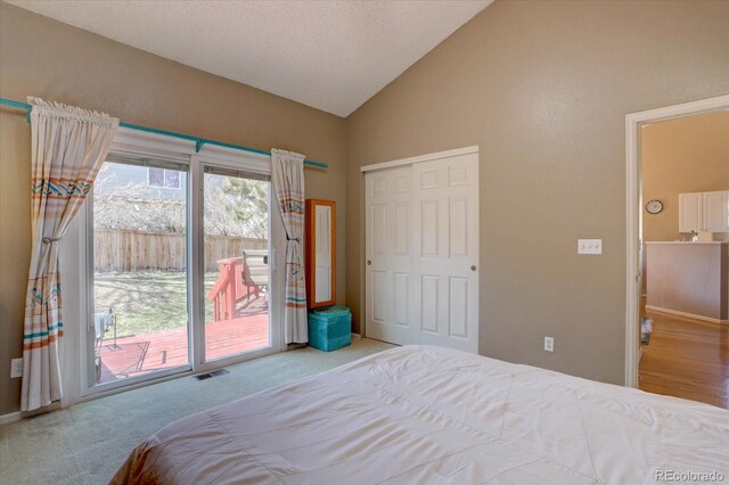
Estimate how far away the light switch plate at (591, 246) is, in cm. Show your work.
Endpoints: (577, 246), (602, 246)
Actual size ≈ 20.0 cm
Apparent size = 602 - 577 = 25 px
Focal length ≈ 350 px
Distance = focal length * actual size / apparent size = 350 * 20.0 / 25 = 280.0 cm
